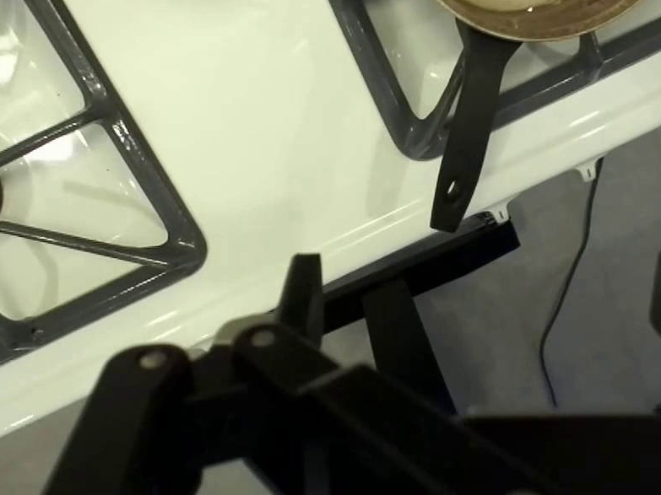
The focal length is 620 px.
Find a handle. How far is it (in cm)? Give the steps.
Position in the image: (488, 51)
Endpoints: (464, 213), (489, 35)
Span in the image = √((489 − 464)² + (213 − 35)²) = 180 px
Real span ≈ 9.4 cm
Distance from the camera = focal length × real span ÷ span in the image = 620 × 9.4 ÷ 180 = 32.4 cm
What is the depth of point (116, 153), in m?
0.394
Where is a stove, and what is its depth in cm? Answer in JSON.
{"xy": [22, 228], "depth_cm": 39.9}
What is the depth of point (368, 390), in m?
0.092
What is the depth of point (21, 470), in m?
1.365
